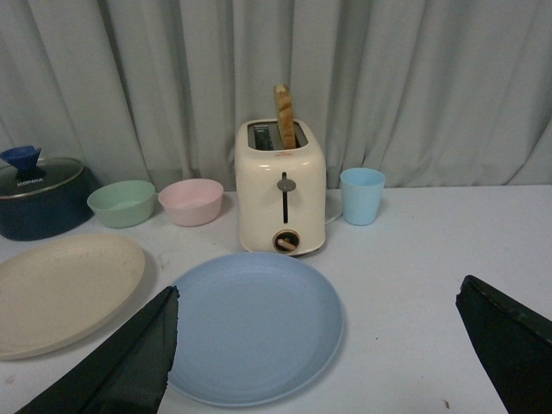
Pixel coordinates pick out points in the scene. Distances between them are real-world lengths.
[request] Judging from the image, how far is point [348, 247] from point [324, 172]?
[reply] 0.140 m
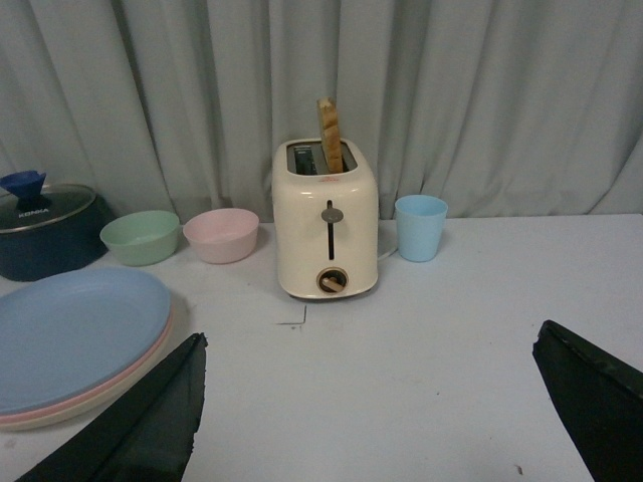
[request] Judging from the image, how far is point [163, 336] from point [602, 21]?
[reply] 0.698 m
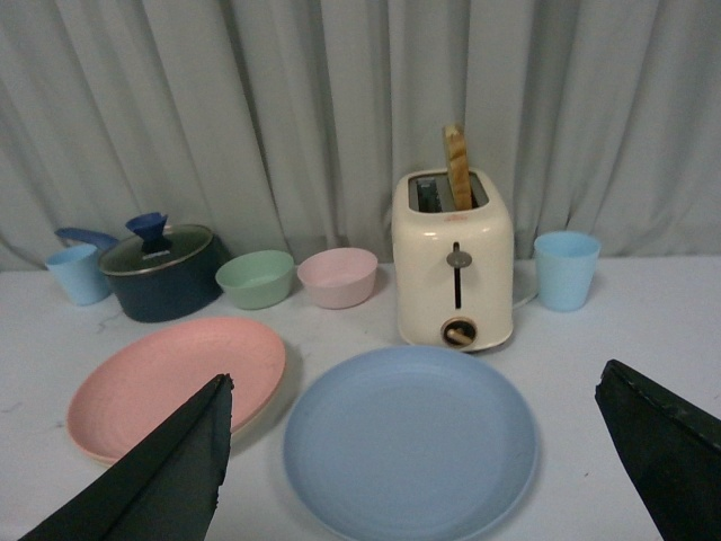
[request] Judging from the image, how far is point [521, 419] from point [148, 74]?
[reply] 0.620 m
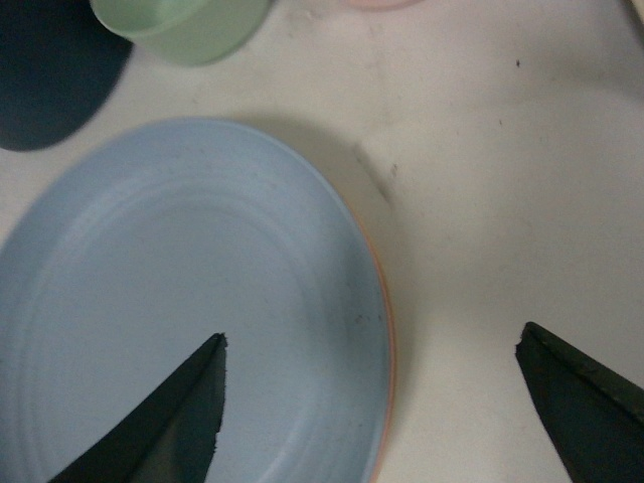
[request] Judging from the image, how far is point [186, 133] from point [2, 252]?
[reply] 0.137 m
